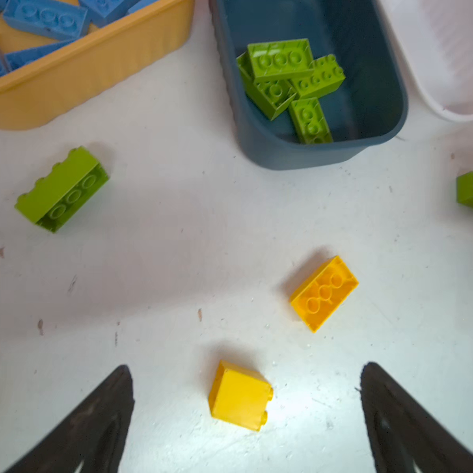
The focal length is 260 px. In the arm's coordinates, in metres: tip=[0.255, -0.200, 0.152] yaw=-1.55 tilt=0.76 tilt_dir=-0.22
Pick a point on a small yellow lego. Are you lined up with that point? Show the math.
Small yellow lego: pixel (240, 395)
Going straight down, the gripper lands at: (202, 341)
Offset right in the picture ~ 0.026 m
Offset up in the picture ~ -0.034 m
Picture right, in the arm's axes = (cos(yaw), sin(yaw)) = (cos(-1.55), sin(-1.55)) = (0.021, -1.000)
Picture up, in the arm's axes = (-sin(yaw), cos(yaw)) = (1.000, 0.021)
Move = offset right * picture right + offset up * picture up = 0.026 * (0.021, -1.000) + (-0.034) * (1.000, 0.021) = (-0.033, -0.027) m
Goal = tip + move = (0.255, -0.200) + (-0.033, -0.027) = (0.222, -0.227) m
Length of the move = sqrt((-0.033)**2 + (-0.027)**2) = 0.043 m
Lined up (within 0.02 m)? 0.043 >= 0.02, so no
